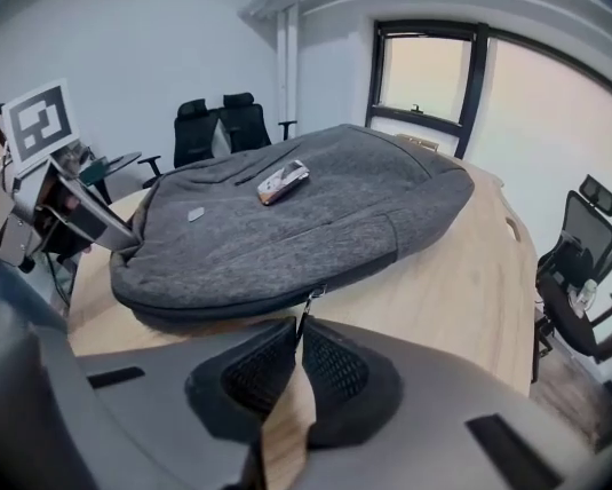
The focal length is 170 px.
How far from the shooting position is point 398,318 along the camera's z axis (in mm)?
143

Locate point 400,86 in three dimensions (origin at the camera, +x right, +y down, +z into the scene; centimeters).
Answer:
(82.6, -133.1, 102.7)

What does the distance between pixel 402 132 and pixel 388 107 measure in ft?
0.870

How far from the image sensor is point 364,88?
1.144m

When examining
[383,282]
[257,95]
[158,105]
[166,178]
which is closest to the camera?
[383,282]

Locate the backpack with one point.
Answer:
[301, 223]

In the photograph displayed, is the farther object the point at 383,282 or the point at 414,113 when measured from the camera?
the point at 414,113

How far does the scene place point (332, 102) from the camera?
1295 mm

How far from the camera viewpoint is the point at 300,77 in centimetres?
131.8

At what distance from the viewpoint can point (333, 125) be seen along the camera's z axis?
1.427m

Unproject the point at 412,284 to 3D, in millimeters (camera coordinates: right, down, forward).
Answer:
(113, 43, 167)

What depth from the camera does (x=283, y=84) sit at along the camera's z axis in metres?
1.306

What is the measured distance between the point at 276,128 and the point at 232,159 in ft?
6.461

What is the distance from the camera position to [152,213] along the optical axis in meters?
0.189

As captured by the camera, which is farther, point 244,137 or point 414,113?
point 244,137

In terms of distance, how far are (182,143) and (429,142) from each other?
1873 mm

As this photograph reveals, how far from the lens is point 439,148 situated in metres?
1.078

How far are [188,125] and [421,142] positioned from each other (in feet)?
5.921
